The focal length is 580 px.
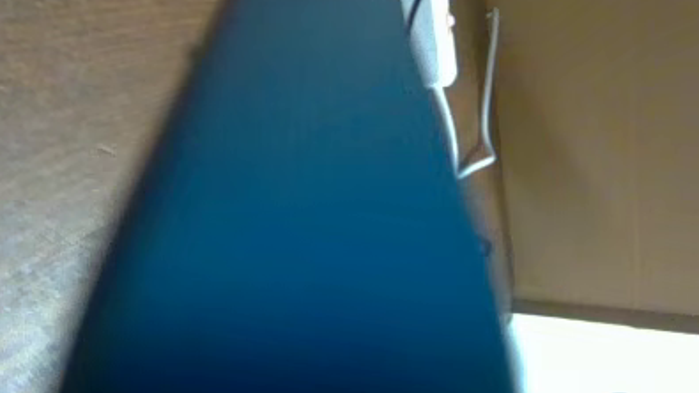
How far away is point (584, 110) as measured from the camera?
768 mm

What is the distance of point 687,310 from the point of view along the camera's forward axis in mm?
810

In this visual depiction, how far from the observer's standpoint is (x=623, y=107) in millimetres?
749

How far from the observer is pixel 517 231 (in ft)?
2.803

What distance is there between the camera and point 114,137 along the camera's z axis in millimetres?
169

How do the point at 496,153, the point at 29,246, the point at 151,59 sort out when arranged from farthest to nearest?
the point at 496,153 → the point at 151,59 → the point at 29,246

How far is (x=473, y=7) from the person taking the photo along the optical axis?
0.666 m

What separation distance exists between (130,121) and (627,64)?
27.94 inches

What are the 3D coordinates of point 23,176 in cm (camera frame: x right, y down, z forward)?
(-8.3, -0.5, 14.1)

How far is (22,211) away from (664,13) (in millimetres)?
757

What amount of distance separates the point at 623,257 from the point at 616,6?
1.103 ft

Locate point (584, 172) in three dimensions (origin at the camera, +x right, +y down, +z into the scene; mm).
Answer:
(316, -33, 793)

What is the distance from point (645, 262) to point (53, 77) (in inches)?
32.36

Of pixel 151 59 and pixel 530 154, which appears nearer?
pixel 151 59

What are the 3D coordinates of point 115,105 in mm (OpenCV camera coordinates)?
(-71, -28, 170)

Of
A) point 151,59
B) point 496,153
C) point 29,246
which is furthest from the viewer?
point 496,153

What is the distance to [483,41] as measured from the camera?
714mm

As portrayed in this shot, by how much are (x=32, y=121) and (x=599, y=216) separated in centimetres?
78.7

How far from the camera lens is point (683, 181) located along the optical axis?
0.750 metres

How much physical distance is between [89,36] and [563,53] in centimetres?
70.8

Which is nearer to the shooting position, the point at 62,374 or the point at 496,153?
the point at 62,374

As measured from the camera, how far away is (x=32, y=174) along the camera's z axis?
144 mm

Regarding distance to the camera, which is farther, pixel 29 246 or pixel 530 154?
pixel 530 154
